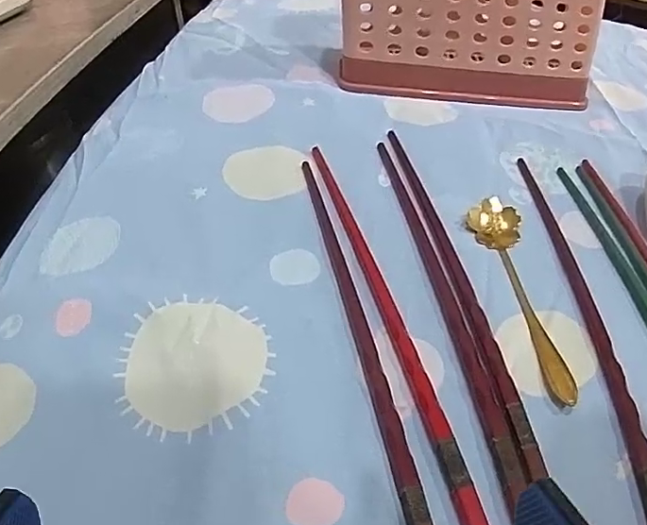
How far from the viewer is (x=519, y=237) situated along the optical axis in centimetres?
28.0

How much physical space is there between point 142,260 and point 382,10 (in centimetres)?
22.6

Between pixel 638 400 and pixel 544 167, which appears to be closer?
pixel 638 400

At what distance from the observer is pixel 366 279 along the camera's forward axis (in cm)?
26.3

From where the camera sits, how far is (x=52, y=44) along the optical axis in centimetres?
42.0

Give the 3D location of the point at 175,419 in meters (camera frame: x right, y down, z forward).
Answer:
(-0.056, 0.059, 0.208)

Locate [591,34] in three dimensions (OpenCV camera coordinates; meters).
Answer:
(0.189, -0.162, 0.355)

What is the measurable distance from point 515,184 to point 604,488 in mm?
181

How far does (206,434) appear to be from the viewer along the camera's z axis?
0.203m

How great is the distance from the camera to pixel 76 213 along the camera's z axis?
30.7 centimetres

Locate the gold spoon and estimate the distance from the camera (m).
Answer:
[527, 300], 0.250 m

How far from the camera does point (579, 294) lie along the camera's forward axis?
0.819 feet

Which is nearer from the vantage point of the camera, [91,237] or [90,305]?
[90,305]

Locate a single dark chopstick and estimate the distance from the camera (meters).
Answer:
(608,369), 0.217 meters

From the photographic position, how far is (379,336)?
237mm

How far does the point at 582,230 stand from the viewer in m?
0.285

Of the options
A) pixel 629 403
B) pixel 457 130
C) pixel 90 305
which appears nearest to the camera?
pixel 629 403

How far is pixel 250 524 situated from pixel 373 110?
275 millimetres

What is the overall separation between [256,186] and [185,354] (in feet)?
0.386
